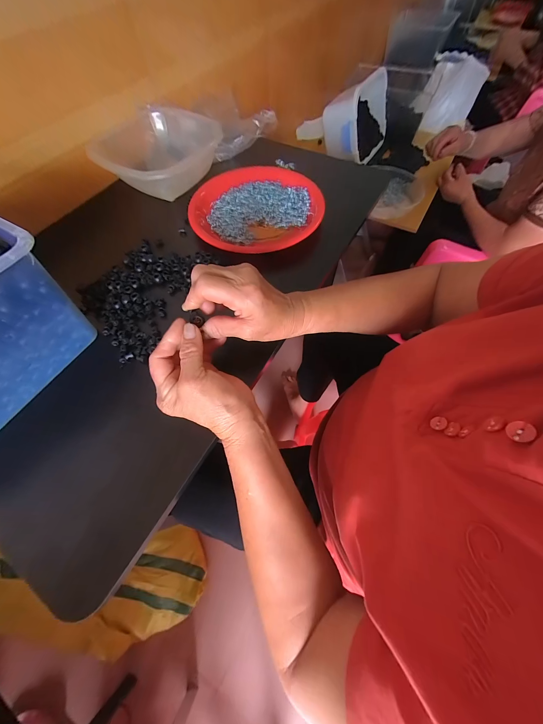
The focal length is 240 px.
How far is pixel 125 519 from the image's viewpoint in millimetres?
286

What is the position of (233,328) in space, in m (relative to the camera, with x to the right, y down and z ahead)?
(-0.040, -0.035, 0.254)

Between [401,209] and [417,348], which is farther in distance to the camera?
[401,209]

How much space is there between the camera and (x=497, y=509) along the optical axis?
13.8 cm

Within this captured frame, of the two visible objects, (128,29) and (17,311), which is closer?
(17,311)

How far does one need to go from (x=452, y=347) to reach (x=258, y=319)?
7.33 inches

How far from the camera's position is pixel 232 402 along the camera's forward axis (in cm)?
23.6

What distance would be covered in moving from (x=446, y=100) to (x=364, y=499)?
1.560 m

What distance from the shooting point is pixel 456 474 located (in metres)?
0.163

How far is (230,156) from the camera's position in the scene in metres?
0.535

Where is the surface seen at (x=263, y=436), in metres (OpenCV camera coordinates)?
(-0.009, 0.078, 0.257)

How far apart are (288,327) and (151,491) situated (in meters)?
0.275

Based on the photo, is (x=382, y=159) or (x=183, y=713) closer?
(x=183, y=713)

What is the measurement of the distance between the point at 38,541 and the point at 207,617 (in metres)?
0.789

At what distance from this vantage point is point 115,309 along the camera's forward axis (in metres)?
0.352

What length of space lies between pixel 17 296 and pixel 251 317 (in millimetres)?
230

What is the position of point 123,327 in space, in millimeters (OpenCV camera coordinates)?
(-205, -49, 340)

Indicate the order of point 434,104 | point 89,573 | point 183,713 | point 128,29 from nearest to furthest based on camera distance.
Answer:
point 89,573 → point 128,29 → point 183,713 → point 434,104

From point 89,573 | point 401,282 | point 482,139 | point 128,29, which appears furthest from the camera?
point 482,139

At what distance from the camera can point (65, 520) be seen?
26.3 centimetres

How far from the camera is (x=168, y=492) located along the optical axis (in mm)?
324

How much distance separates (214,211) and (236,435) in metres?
0.411

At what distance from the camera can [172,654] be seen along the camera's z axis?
29.65 inches
